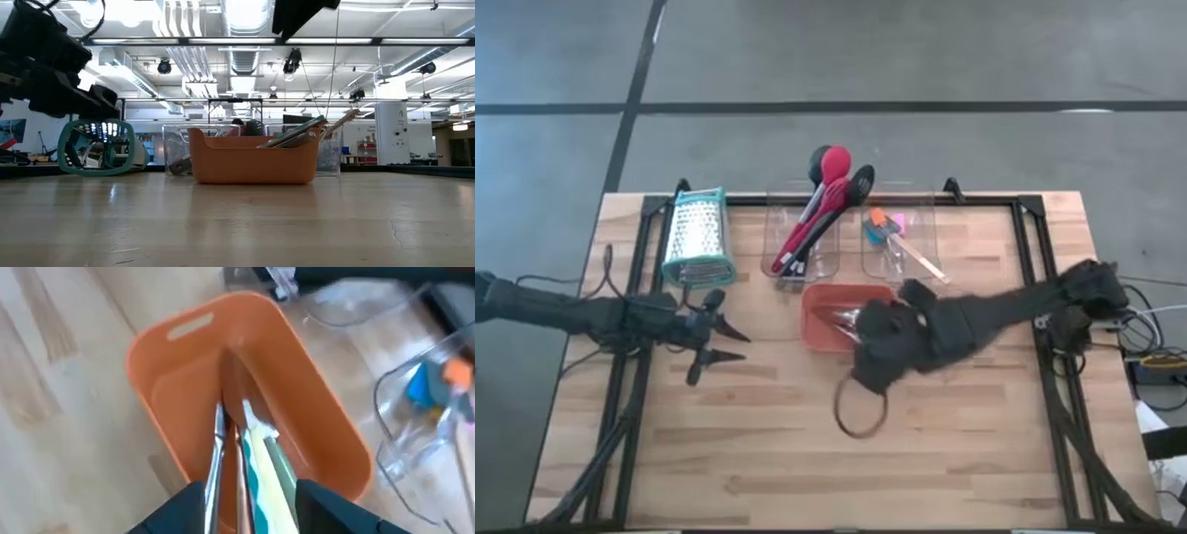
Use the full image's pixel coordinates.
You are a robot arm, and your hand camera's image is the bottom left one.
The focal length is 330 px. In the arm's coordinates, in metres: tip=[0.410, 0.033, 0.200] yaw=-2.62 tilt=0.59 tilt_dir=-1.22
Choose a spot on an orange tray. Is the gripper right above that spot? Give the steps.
Orange tray: at (169, 382)
Going straight down, the gripper lands at: (214, 507)
Gap right in the picture ≈ -0.043 m
Gap up in the picture ≈ 0.122 m
Picture right, in the arm's axes = (cos(yaw), sin(yaw)) = (cos(-2.62), sin(-2.62)) = (-0.867, -0.498)
Picture up, in the arm's axes = (-sin(yaw), cos(yaw)) = (0.498, -0.867)
Move = gap right × picture right + gap up × picture up = -0.043 × (-0.867, -0.498) + 0.122 × (0.498, -0.867) = (0.098, -0.084) m
Goal = tip + move = (0.410, 0.033) + (0.098, -0.084) = (0.508, -0.051) m
Distance to move = √(0.098² + (-0.084)²) = 0.129 m
Lined up (within 0.02 m)? 0.129 ≥ 0.02, so no
